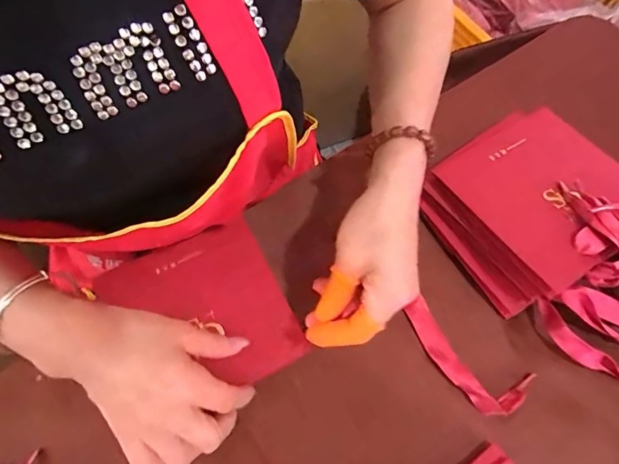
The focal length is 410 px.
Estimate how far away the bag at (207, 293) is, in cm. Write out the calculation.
Opposite edges: (172, 245), (249, 385)
Physical size ~ 13.2 cm
Size in the image = sqrt((249 - 172)**2 + (385 - 245)**2) = 160 px
Depth = focal length * physical size / size in the image = 410 * 13.2 / 160 = 33.8 cm
